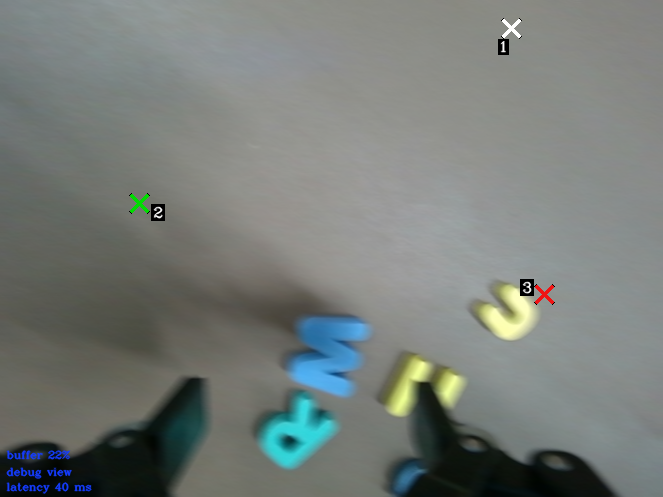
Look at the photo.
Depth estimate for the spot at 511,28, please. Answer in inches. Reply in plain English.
Roughly 7.1 in from the viewpoint.
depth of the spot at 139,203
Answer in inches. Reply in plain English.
I'd estimate 6.6 in.
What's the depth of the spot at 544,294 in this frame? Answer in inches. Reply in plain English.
Around 8.3 in.
